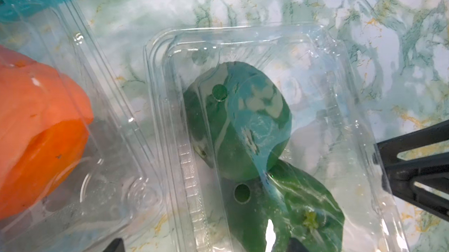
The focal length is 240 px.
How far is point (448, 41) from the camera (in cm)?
31.6
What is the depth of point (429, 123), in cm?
27.2
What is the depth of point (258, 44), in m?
0.225
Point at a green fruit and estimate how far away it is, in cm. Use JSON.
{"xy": [287, 197], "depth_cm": 14.8}
